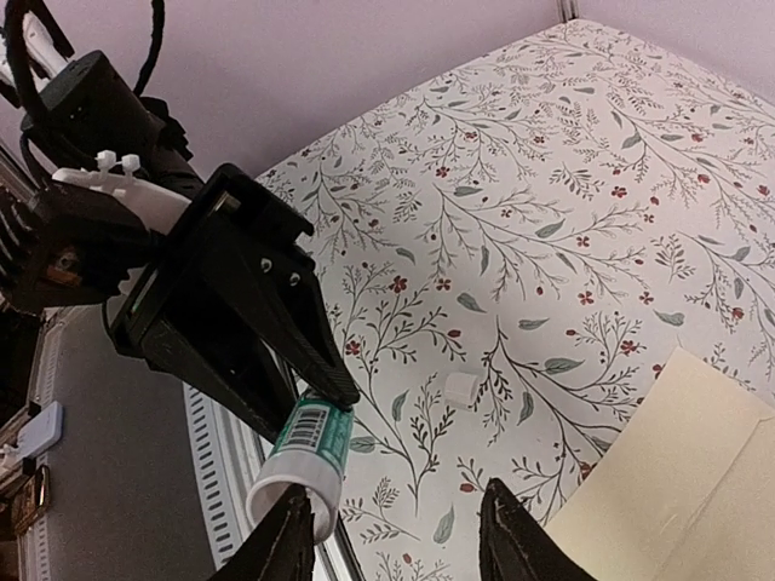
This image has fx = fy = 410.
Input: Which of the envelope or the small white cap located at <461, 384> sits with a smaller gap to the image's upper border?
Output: The small white cap
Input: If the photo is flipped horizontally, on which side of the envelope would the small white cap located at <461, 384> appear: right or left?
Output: Right
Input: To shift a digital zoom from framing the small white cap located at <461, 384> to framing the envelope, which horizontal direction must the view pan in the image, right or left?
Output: Right
